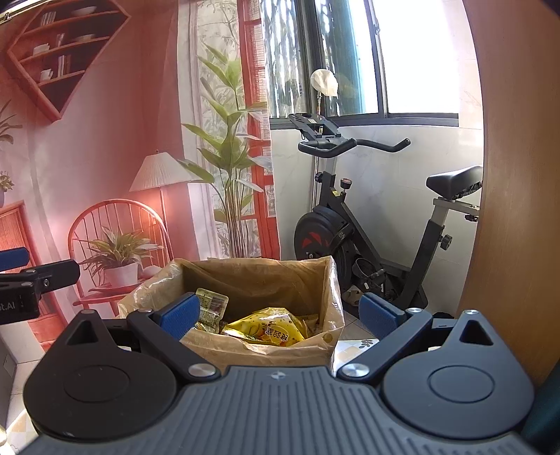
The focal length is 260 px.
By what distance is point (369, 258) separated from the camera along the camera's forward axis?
3.587 ft

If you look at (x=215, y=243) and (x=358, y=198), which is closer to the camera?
(x=215, y=243)

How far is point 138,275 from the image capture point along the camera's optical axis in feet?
2.94

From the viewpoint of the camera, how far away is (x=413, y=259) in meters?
1.19

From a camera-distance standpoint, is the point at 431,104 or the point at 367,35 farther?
the point at 367,35

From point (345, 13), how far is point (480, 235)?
1682 mm

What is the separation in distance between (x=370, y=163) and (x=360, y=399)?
1407 mm

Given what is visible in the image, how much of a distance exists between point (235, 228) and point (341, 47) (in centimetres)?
140.4

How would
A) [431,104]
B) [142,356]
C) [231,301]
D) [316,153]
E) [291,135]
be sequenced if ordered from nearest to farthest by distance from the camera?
[142,356]
[231,301]
[316,153]
[431,104]
[291,135]

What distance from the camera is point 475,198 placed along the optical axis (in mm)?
764

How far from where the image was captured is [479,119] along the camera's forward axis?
0.73 metres

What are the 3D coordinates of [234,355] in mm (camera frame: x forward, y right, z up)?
(261, -47, -137)

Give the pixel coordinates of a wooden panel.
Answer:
(518,175)

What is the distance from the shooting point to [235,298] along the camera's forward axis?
0.46 metres

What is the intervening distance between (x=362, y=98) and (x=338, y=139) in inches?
20.56

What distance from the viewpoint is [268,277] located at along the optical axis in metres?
0.45

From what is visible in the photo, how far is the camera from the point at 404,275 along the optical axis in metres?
0.98

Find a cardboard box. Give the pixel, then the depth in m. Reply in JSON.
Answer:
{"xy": [266, 280], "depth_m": 0.454}

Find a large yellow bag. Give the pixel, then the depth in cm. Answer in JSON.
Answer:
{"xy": [270, 329], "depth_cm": 33.7}

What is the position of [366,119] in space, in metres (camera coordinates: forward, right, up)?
(1.338, 0.510, 0.634)
